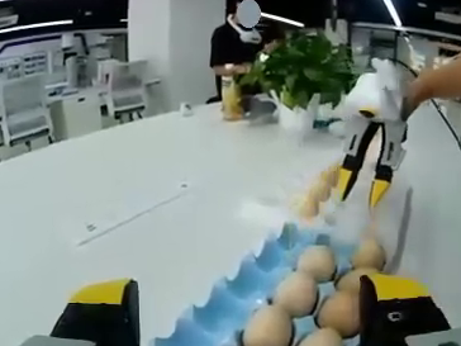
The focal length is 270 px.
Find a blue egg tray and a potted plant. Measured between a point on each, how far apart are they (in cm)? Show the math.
Blue egg tray: at (205, 333), depth ≈ 19.7 cm
Potted plant: at (307, 71), depth ≈ 73.0 cm
Offset in the image plane ≈ 45.0 cm
Depth offset = 73.0 − 19.7 = 53.3 cm
Straight-line distance = √(offset in the image plane² + depth offset²) = √(45.0² + 53.3²) = 69.8 cm
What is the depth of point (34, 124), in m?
1.815
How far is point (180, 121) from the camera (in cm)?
101.6
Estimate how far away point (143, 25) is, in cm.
301.5
